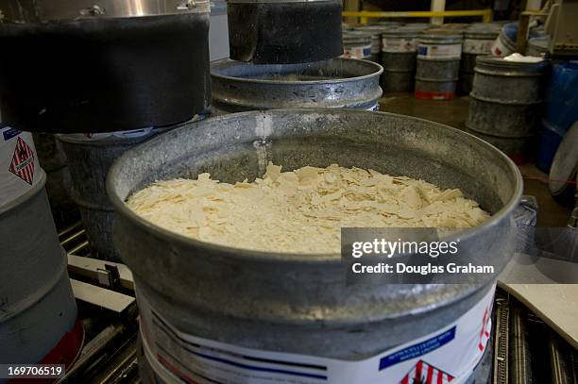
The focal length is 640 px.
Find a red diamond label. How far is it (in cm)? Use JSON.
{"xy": [23, 161], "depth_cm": 198.4}
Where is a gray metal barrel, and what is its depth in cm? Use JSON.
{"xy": [296, 85], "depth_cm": 221.4}
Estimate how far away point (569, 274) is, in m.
2.436
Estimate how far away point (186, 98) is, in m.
1.689
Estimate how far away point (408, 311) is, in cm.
131.0
